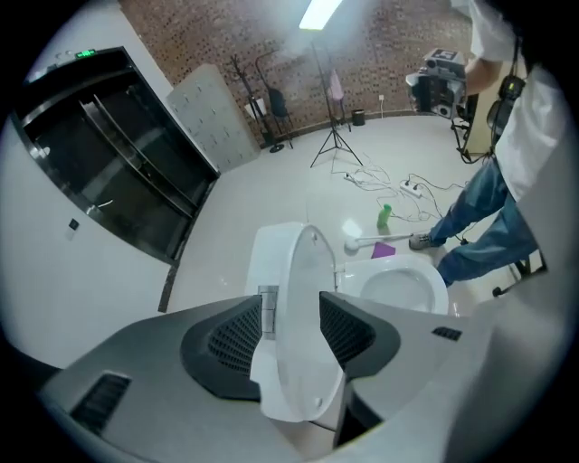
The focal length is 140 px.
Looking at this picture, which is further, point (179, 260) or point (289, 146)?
point (289, 146)

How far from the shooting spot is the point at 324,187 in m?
1.328

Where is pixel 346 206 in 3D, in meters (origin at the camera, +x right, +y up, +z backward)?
(0.473, 0.188, -1.115)

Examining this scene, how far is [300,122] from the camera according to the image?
2.122m

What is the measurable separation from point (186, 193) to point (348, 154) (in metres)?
2.545

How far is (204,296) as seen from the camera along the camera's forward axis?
1.107 meters

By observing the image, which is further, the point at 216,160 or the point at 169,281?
the point at 216,160

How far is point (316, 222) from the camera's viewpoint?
1133mm

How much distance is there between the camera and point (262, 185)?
173.7 cm

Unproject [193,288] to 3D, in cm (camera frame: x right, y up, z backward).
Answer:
(-103.8, -64.5, -120.3)

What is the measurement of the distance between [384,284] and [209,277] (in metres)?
1.432

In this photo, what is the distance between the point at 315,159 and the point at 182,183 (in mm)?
2141

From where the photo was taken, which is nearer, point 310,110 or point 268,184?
point 268,184

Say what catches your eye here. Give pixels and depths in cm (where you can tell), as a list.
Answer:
- green bottle [384,216]: 81.0 cm
- lid [308,372]

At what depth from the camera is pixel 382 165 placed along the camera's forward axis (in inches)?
47.87

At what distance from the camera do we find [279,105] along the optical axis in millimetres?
1695

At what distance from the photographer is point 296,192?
56.34 inches

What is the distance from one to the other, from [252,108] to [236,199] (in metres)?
1.477
